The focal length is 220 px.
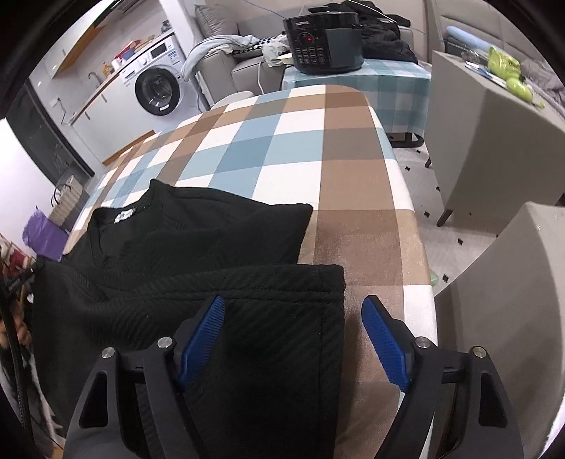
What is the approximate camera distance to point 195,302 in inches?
4.96

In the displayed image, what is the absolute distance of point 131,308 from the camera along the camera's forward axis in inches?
5.28

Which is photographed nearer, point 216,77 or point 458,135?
point 458,135

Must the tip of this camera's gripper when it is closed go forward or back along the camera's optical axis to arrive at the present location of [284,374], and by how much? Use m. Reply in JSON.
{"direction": "back", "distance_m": 0.025}

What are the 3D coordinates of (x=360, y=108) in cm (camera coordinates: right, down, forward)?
(9.5, -19.5, 25.3)

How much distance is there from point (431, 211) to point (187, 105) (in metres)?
2.018

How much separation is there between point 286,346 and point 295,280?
0.038 m

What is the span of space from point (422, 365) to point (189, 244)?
184 millimetres

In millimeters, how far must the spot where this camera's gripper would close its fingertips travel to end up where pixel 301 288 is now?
18

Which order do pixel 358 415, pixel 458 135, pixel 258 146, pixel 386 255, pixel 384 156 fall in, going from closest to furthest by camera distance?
1. pixel 358 415
2. pixel 386 255
3. pixel 384 156
4. pixel 258 146
5. pixel 458 135

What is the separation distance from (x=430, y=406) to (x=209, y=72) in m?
1.745

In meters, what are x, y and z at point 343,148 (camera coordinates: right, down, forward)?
(0.054, -0.104, 0.211)

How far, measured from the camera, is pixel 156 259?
0.179m

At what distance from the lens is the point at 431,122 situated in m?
0.563

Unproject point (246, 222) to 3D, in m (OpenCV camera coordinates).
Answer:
(-0.036, -0.017, 0.163)

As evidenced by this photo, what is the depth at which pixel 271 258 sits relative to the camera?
0.149 m

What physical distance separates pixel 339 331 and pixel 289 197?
0.409 feet

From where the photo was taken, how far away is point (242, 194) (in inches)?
8.30

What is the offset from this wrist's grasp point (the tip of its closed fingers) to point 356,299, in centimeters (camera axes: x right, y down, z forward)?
(4.0, -0.1, 0.4)

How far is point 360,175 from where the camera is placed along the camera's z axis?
18.6 cm

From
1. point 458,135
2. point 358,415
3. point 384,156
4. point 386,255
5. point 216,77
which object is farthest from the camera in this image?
point 216,77

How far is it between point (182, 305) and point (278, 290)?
0.224 feet

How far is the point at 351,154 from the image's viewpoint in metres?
0.203

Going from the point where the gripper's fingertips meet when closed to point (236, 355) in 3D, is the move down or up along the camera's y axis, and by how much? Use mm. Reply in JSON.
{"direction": "down", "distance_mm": 29}

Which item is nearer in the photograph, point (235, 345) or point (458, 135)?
point (235, 345)

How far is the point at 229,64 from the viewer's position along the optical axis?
1073 millimetres

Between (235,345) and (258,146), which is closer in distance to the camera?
(235,345)
